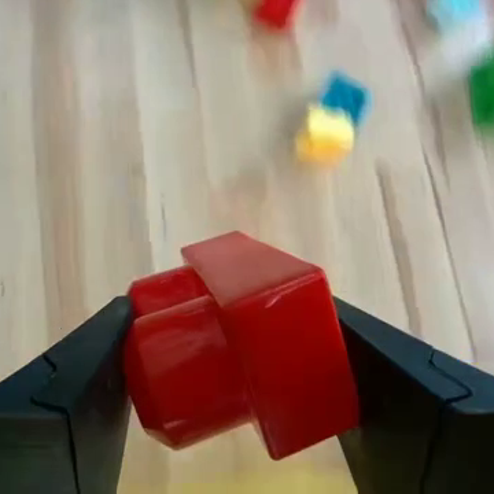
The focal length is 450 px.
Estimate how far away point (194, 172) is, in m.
0.327
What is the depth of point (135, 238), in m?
0.310
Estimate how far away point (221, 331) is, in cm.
8.1
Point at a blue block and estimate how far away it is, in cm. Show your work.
Location: (345, 98)
Opposite edges: (327, 88), (365, 109)
Apparent size = √((365 - 327)² + (109 - 88)²) = 43 px
True size ≈ 3.3 cm
Depth = focal length × true size / apparent size = 450 × 3.3 / 43 = 34.5 cm
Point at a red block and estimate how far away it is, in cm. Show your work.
Location: (235, 351)
Opposite edges: (127, 380), (338, 323)
Apparent size = √((338 - 127)² + (380 - 323)²) = 219 px
True size ≈ 3.9 cm
Depth = focal length × true size / apparent size = 450 × 3.9 / 219 = 8.0 cm
